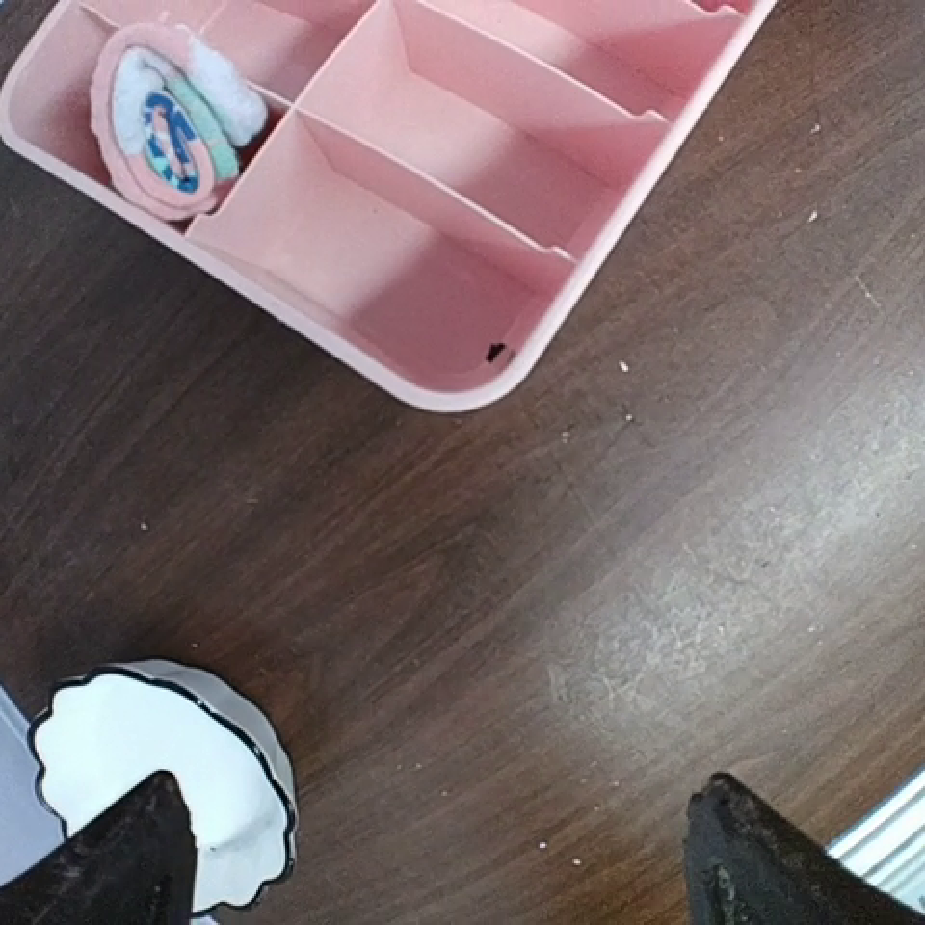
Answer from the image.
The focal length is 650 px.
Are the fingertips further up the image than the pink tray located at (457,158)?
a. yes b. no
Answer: b.
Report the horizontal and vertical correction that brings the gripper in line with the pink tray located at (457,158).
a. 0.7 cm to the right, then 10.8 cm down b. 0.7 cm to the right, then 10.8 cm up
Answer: b.
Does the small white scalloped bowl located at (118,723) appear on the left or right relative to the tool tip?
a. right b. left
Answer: b.
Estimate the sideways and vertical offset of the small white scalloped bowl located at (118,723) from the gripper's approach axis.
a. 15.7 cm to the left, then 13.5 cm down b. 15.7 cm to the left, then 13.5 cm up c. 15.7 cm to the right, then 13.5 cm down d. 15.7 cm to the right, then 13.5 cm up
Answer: a.
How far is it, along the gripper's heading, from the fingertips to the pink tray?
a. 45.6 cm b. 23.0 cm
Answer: b.
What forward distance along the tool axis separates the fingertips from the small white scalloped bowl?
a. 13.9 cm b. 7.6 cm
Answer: a.
